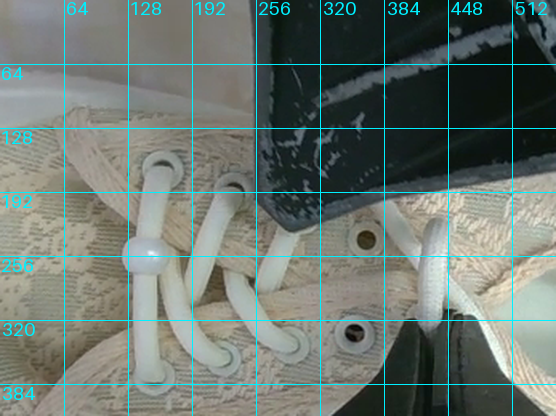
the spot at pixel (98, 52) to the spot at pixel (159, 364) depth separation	48 mm
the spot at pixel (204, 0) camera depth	214 mm
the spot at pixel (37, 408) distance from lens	166 mm
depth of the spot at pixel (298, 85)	127 mm
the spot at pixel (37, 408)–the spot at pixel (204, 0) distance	120 mm
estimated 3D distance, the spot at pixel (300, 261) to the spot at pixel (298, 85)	49 mm
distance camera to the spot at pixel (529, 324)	181 mm
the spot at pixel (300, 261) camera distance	161 mm
